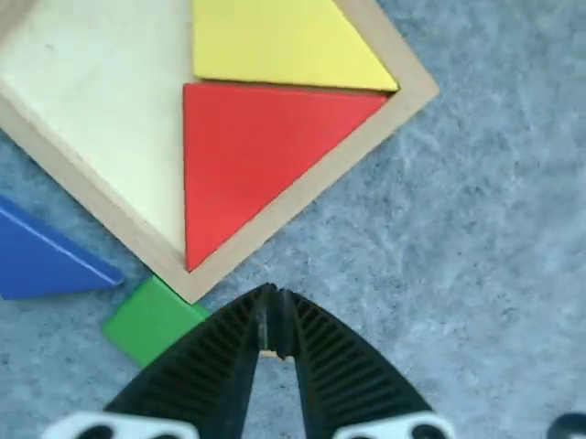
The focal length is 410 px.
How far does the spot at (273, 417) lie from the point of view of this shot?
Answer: Close to 18.8 cm.
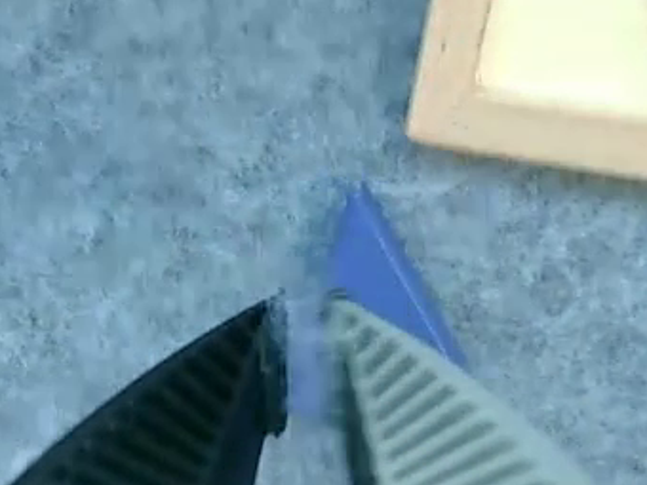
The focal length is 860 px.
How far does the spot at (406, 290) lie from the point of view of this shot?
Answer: Close to 15.2 cm.
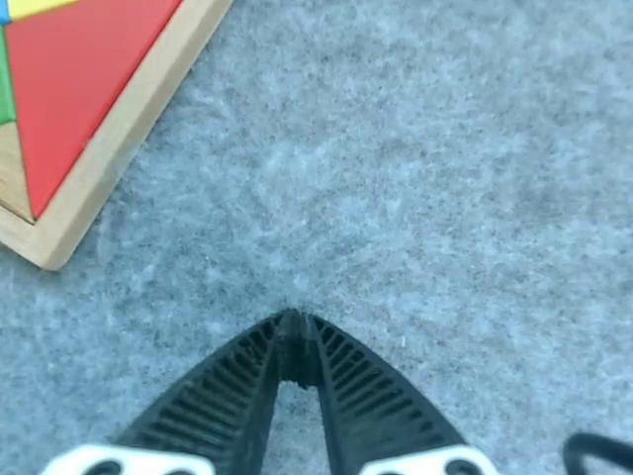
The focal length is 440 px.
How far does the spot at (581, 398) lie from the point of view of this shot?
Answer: Close to 12.7 cm.
